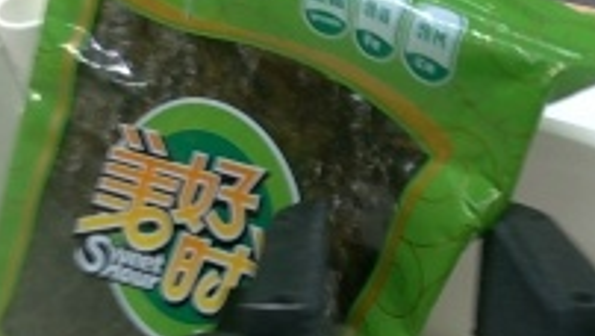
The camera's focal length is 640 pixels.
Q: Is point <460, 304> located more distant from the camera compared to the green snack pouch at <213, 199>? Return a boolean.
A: True
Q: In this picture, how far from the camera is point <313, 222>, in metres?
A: 0.095 metres.
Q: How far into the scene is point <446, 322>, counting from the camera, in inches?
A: 6.8 inches.
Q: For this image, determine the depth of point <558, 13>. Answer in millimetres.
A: 99 millimetres.
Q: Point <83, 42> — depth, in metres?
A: 0.133 metres.
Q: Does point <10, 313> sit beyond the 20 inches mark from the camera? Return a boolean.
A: False
